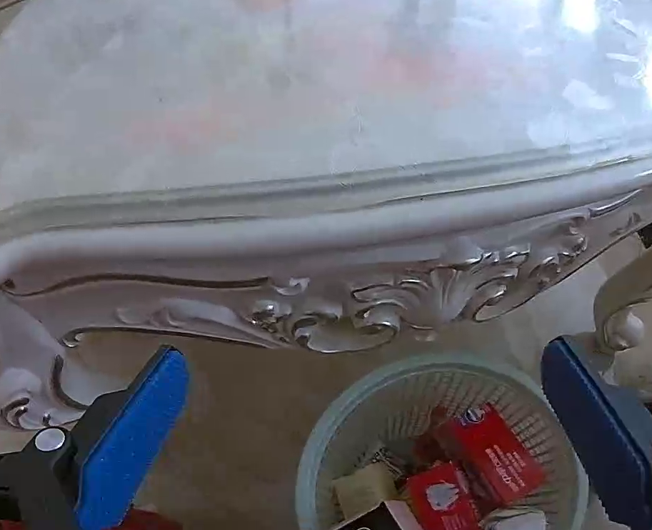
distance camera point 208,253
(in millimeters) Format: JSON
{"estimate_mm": 170}
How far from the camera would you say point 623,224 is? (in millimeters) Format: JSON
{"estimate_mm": 302}
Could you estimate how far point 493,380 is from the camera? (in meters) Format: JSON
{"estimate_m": 0.378}
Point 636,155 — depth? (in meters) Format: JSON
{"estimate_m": 0.175}
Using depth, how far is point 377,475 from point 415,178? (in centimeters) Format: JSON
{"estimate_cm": 32.8}
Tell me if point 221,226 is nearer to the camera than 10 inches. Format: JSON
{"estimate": true}
